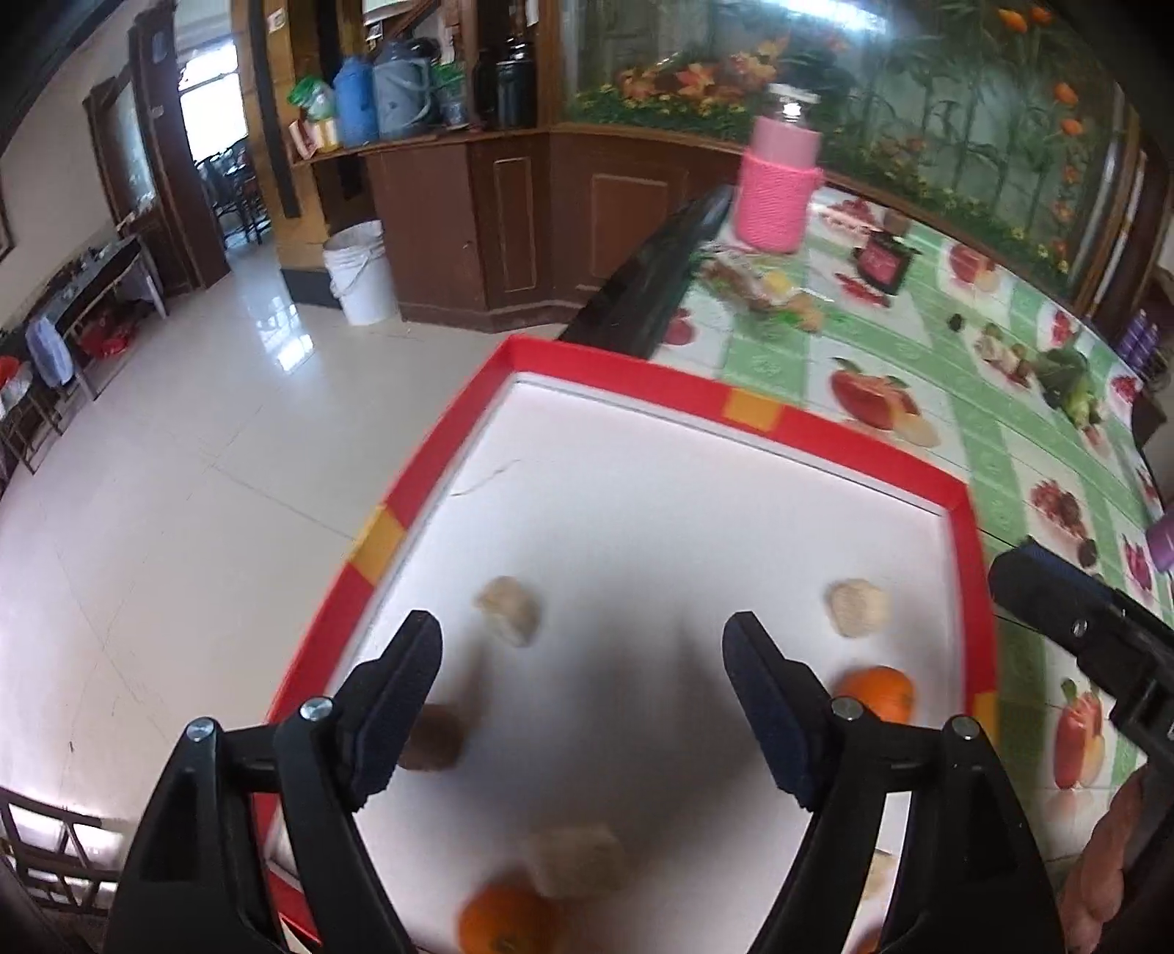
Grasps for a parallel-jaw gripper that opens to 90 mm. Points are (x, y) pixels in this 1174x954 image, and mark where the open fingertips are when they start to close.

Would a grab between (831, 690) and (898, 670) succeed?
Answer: No

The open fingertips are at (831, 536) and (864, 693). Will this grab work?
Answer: Yes

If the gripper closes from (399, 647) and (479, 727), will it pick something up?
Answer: No

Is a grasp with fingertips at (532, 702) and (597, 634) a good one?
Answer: No

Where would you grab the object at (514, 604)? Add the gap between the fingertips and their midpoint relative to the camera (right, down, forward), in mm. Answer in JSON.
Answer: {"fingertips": [[473, 649], [547, 583]], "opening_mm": 37, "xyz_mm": [-26, 43, 155]}

